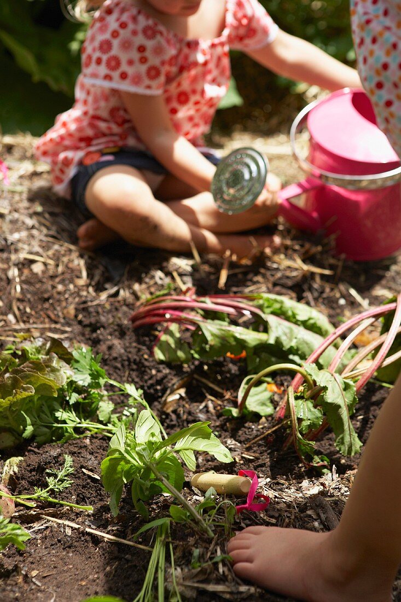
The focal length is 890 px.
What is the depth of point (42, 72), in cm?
188.1
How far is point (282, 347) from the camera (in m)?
1.237
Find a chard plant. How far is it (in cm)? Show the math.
Position in the image: (226, 338)
Edges: (131, 318), (335, 338)
Span in pixels = √((335 − 131)² + (338 − 318)²) = 205 px
True span ≈ 29.3 cm
Distance = focal length × true span ÷ span in pixels = 890 × 29.3 ÷ 205 = 127.2 cm
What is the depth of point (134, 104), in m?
1.442
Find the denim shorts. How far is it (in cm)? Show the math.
Position in the image: (117, 158)
Edges: (71, 181), (215, 155)
Span in pixels = √((215 − 71)² + (181 − 155)²) = 146 px
True span ≈ 24.9 cm
Distance = focal length × true span ÷ span in pixels = 890 × 24.9 ÷ 146 = 151.8 cm
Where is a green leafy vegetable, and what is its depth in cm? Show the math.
Position in the image: (155, 461)
Edges: (103, 481), (215, 436)
Span in pixels = √((215 − 103)² + (481 − 436)²) = 121 px
True span ≈ 14.3 cm
Distance = focal length × true span ÷ span in pixels = 890 × 14.3 ÷ 121 = 105.2 cm
